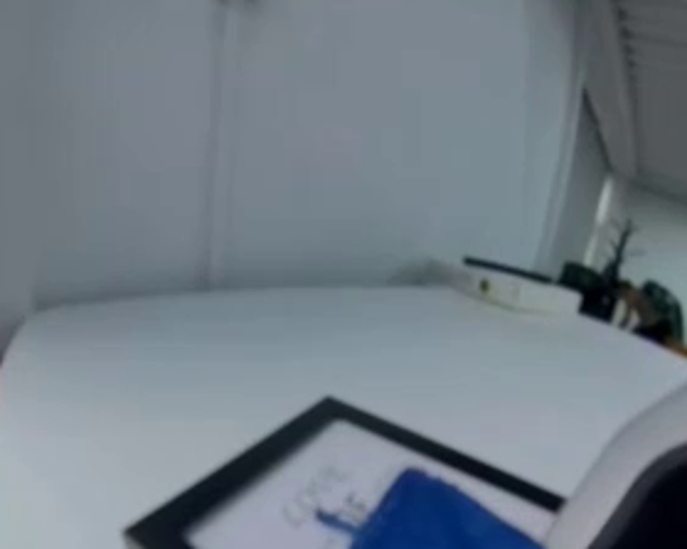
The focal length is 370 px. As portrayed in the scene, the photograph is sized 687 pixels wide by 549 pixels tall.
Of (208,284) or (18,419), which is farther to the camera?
(208,284)

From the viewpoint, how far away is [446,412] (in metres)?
0.26

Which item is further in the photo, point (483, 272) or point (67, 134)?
point (483, 272)

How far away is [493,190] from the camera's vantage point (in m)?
1.12

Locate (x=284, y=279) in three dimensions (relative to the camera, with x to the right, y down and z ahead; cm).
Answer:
(-10.1, 0.6, 64.9)

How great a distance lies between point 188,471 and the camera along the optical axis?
152 millimetres

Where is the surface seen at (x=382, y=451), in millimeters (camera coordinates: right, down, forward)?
(23, 93, 183)

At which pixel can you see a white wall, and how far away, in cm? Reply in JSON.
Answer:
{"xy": [235, 92], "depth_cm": 53.4}

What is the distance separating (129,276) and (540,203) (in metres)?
1.39

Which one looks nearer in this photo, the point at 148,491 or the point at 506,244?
the point at 148,491

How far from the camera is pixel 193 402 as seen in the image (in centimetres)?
21.7

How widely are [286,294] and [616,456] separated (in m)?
0.50

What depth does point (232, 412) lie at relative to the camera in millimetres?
212

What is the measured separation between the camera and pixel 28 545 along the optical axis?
8.6cm

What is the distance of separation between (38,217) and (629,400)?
69.2cm

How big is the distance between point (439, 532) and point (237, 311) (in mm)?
393

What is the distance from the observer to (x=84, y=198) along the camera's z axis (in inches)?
15.81

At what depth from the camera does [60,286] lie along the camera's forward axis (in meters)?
0.39
